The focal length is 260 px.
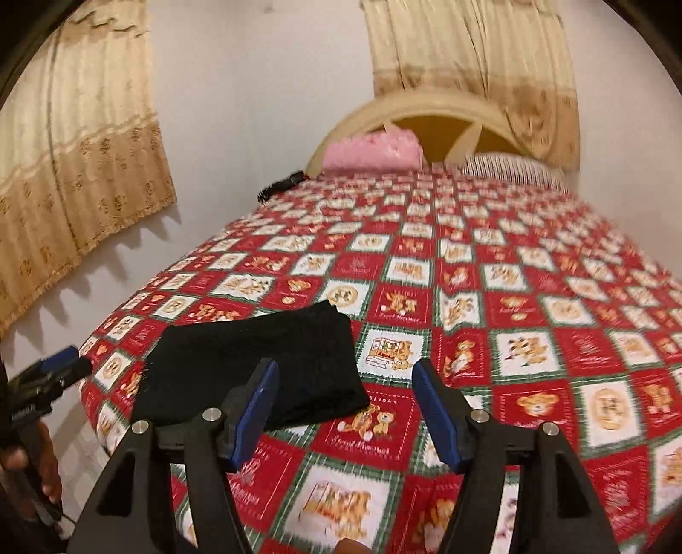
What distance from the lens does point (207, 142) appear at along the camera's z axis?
57.41 inches

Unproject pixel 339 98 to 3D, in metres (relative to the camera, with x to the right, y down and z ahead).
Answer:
(-0.028, -1.399, 1.503)

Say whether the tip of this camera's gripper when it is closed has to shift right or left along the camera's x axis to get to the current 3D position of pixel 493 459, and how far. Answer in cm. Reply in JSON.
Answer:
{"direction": "right", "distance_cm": 3.8}

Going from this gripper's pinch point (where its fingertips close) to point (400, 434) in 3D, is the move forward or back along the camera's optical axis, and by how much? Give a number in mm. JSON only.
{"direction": "forward", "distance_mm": 87}

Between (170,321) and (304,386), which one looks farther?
(170,321)

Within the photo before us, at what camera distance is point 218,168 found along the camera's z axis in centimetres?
162.2

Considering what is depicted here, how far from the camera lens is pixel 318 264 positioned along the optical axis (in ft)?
1.667

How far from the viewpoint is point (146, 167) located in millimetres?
1007

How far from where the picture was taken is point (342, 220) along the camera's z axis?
0.724 meters

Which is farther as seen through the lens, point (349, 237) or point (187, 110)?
point (187, 110)

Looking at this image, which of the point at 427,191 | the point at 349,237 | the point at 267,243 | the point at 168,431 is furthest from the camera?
the point at 427,191

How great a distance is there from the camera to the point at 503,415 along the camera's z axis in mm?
191

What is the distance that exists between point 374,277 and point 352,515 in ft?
1.165

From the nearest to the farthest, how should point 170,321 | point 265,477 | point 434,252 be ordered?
1. point 265,477
2. point 170,321
3. point 434,252

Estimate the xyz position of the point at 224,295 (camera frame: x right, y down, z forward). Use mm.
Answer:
(-232, 3, 472)

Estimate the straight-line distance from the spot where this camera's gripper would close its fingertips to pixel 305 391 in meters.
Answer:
0.138

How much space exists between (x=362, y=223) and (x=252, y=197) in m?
1.723

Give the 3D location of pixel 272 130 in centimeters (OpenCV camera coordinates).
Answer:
(-58.6, -133.0, 178.6)

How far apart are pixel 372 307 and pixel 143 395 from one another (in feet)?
1.122

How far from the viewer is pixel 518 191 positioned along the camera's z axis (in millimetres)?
901

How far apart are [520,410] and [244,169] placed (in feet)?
7.465

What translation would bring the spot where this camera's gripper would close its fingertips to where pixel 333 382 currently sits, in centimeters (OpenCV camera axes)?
(-1.1, 5.3, 12.6)

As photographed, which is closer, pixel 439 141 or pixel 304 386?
pixel 304 386

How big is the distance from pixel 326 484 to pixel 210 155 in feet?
6.568

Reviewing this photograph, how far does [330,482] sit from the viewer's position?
183mm

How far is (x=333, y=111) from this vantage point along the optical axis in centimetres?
157.4

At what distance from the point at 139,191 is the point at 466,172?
1.778 metres
